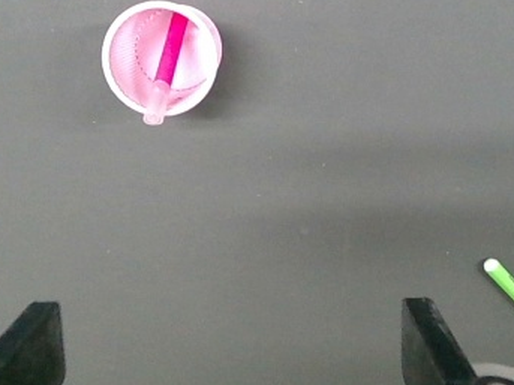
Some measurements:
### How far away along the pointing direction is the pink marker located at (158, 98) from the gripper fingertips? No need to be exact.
Around 31 cm forward.

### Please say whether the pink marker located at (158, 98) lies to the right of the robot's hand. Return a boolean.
false

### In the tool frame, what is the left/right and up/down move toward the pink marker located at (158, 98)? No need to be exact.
The gripper should go 8 cm left and 5 cm up.

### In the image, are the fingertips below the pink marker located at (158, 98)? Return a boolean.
True.

